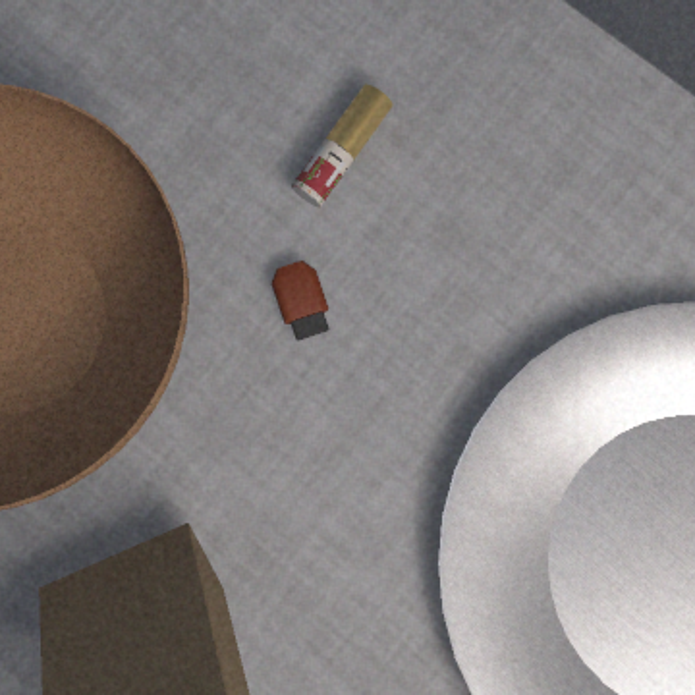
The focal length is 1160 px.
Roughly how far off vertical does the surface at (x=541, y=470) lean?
73°
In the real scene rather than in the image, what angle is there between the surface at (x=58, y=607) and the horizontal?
51°
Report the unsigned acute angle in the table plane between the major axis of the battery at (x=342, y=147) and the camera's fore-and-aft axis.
36°
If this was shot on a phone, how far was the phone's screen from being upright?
81°
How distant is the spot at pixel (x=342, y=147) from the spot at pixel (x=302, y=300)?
0.08 metres
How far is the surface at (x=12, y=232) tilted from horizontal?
1°
